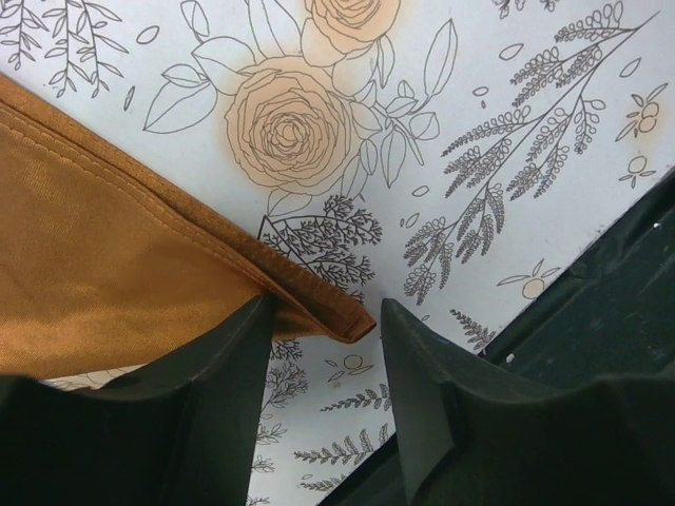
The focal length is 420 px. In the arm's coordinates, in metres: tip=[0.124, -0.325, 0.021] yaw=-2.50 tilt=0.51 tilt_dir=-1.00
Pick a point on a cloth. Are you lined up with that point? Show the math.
Cloth: at (120, 268)
Going straight down, the gripper lands at: (325, 306)
Offset right in the image ≈ -0.069 m
Offset up in the image ≈ 0.016 m
Image right, in the arm's axes = (cos(yaw), sin(yaw)) = (cos(-2.50), sin(-2.50)) = (-0.801, -0.598)
Image up, in the arm's axes = (-sin(yaw), cos(yaw)) = (0.598, -0.801)
Move = offset right * image right + offset up * image up = -0.069 * (-0.801, -0.598) + 0.016 * (0.598, -0.801) = (0.065, 0.028) m
New position = tip + move = (0.124, -0.325) + (0.065, 0.028) = (0.189, -0.297) m
Length of the move = sqrt(0.065^2 + 0.028^2) = 0.071 m
Lined up (within 0.02 m)? 0.071 >= 0.02, so no
